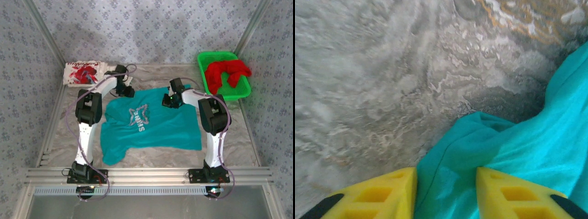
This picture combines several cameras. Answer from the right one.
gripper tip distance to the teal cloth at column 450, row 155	0.016 m
